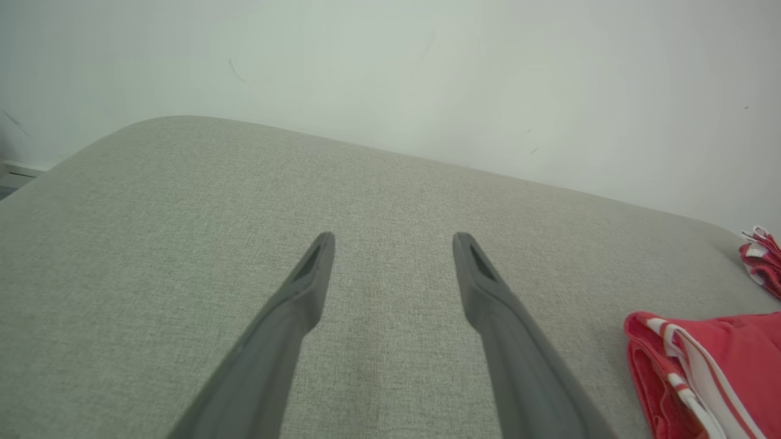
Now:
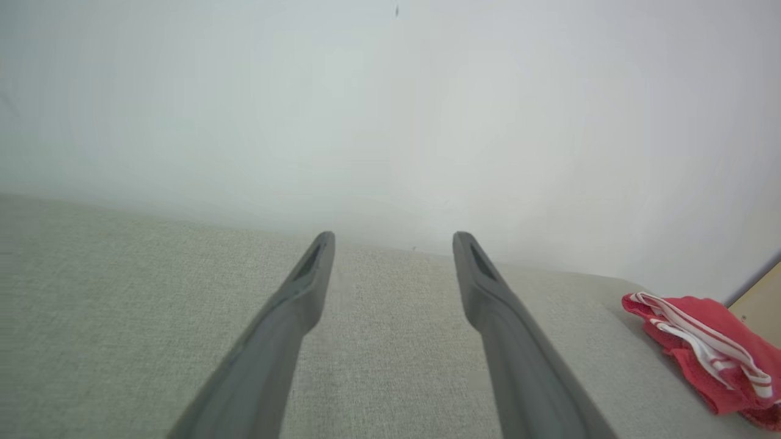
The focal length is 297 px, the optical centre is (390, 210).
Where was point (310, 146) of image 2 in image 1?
[427, 91]
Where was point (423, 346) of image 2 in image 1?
[522, 214]
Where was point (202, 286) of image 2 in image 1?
[382, 169]
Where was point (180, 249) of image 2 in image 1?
[360, 152]
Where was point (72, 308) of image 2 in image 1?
[323, 170]
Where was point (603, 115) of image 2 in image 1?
[698, 56]
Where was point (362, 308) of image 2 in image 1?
[478, 191]
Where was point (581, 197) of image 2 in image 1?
[673, 139]
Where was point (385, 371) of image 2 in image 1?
[498, 220]
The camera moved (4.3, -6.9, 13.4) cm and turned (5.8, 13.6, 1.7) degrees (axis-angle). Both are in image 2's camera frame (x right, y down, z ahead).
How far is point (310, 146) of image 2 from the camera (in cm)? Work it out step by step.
Match in image 1: (427, 91)
Lens distortion: small
With the camera's turn undone = (427, 91) rotated by (-5.8, -13.6, -1.7) degrees = (353, 125)
Disparity in x = 353 − 310 = 43 px
Pixels from centre = 353 − 390 = -37 px
Depth = (focal length × move right − pixels from centre × move ahead) ÷ disparity = (297 × 4.3 − (-37) × 13.4) ÷ 43 = (1277.1 − (-495.8)) ÷ 43 = 1772.9 ÷ 43 = 41.2 cm
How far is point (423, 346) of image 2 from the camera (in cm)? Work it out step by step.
Match in image 1: (522, 214)
Lens distortion: small
With the camera's turn undone = (522, 214) rotated by (-5.8, -13.6, -1.7) degrees = (445, 240)
Disparity in y = 240 − 346 = -106 px
Pixels from centre = 240 − 210 = 30 px
Depth = (focal length × move down − pixels from centre × move ahead) ÷ disparity = (297 × (-6.9) − 30 × 13.4) ÷ (-106) = (-2049.3 − 402) ÷ (-106) = -2451.3 ÷ (-106) = 23.1 cm
